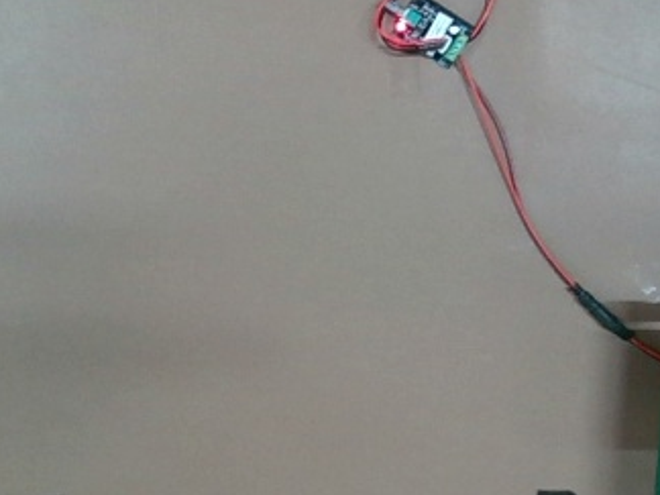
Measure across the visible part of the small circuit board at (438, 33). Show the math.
Actual size: about 4.9 cm
Edge pixels: (405, 11), (463, 49)
Size in the image = sqrt((463 - 405)^2 + (49 - 11)^2) = 69 px
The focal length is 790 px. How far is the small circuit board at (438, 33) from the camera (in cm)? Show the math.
Distance from the camera = focal length * actual size / size in the image = 790 * 4.9 / 69 = 56.1 cm
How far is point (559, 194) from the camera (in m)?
0.588
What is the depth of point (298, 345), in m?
0.598
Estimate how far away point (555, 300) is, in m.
0.597
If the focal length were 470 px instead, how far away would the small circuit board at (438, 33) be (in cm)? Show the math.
Distance from the camera = focal length * actual size / size in the image = 470 * 4.9 / 69 = 33.4 cm
